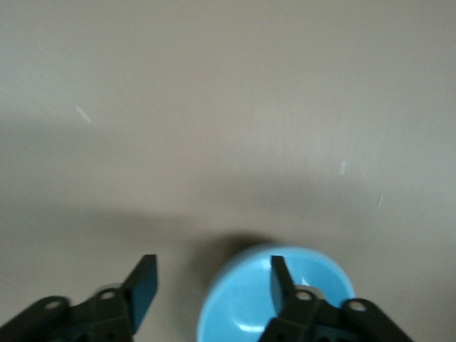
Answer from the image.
[INFO] offset from gripper axis to the blue bowl near column 249, row 313: right: 2.8cm and down: 8.1cm
